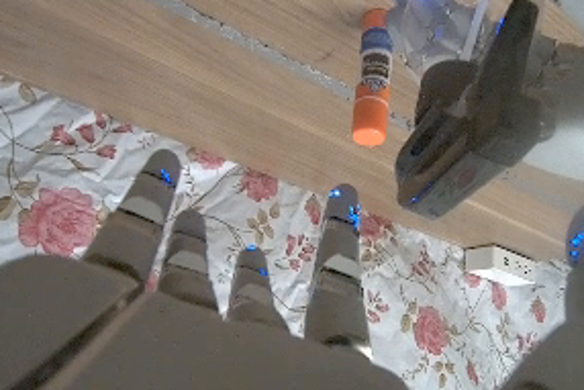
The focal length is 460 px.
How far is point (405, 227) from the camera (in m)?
0.865
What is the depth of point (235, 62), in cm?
45.9
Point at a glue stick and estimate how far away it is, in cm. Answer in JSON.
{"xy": [376, 41], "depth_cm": 36.3}
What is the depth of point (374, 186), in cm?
70.5
